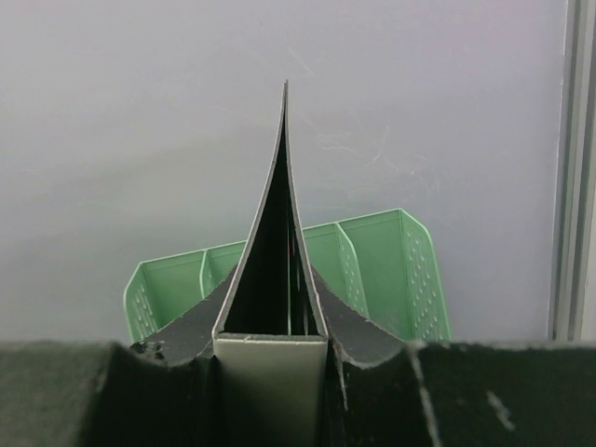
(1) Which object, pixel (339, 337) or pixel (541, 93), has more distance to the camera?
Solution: pixel (541, 93)
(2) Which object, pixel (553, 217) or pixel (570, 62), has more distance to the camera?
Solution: pixel (553, 217)
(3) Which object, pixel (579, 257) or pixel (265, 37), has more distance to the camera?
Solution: pixel (579, 257)
